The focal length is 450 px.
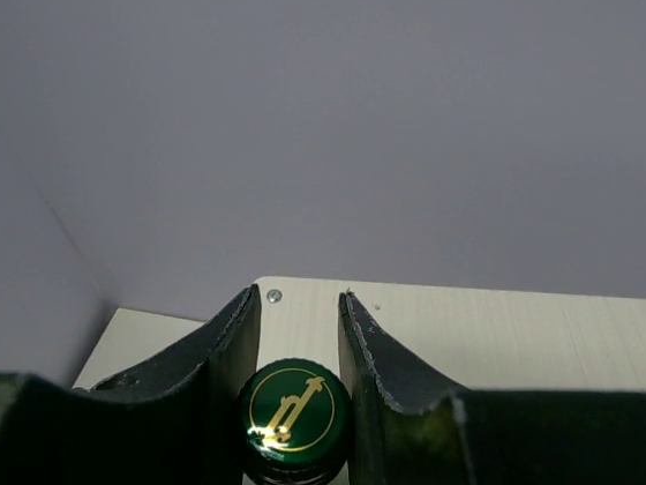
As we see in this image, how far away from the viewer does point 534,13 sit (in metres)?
0.325

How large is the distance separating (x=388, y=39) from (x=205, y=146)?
8.46 inches

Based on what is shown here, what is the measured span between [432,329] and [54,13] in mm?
411

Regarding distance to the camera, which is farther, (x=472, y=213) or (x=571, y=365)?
(x=472, y=213)

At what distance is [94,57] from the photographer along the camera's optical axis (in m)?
0.413

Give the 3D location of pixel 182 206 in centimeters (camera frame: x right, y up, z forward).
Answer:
(-16.9, 4.4, 54.3)

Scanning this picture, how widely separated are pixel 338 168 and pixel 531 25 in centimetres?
20.6

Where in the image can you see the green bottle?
(294, 411)

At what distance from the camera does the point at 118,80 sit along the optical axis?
1.401 feet

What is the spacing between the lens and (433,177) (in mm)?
447

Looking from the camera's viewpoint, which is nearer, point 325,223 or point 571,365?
point 571,365

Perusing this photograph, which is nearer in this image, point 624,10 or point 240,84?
point 624,10

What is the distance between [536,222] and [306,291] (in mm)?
268

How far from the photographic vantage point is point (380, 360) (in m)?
0.092

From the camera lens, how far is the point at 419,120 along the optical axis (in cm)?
40.4

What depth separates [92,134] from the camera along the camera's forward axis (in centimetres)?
48.3

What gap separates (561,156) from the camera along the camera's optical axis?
1.327 feet

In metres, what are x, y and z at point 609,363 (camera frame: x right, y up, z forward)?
(0.197, -0.083, 0.308)
